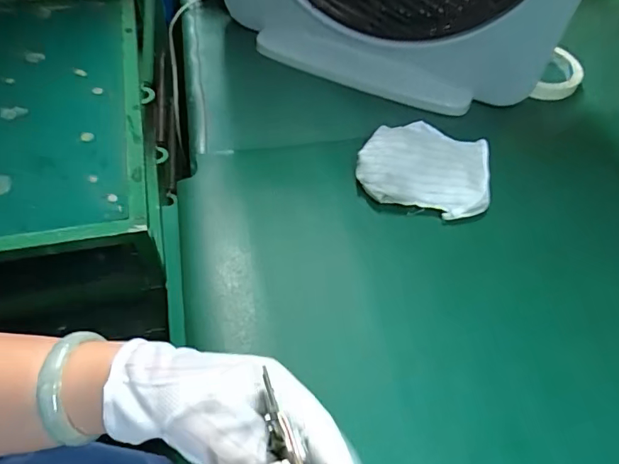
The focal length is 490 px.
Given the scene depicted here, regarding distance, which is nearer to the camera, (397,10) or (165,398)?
(165,398)

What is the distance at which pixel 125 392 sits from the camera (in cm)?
27.8

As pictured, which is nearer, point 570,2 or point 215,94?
point 570,2

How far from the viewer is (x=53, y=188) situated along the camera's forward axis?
1.922 feet

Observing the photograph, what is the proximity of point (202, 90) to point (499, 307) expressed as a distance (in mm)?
374

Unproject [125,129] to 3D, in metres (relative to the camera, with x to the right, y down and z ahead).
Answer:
(-0.241, -0.134, 0.640)

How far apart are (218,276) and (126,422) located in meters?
0.137

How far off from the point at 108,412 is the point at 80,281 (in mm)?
467

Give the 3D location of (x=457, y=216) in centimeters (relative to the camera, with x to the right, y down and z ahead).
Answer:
(13.3, -1.4, 44.1)

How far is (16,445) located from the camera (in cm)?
32.2

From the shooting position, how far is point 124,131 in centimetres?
63.8

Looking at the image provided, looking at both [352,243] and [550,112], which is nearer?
[352,243]

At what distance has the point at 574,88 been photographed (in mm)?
568

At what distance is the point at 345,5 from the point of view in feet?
1.691

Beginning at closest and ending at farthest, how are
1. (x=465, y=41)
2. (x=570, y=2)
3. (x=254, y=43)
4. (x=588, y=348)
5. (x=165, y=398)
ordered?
(x=165, y=398) < (x=588, y=348) < (x=570, y=2) < (x=465, y=41) < (x=254, y=43)

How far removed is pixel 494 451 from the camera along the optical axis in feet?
1.115

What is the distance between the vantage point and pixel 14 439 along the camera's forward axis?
320mm

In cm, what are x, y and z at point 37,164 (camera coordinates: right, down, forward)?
(-33.8, -8.4, 60.7)

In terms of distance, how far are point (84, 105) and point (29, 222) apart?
20.8 cm

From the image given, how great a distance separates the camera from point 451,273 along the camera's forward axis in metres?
0.421

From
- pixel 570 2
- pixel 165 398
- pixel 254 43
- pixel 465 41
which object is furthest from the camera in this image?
pixel 254 43

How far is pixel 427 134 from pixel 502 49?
119 millimetres

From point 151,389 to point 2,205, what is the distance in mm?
416
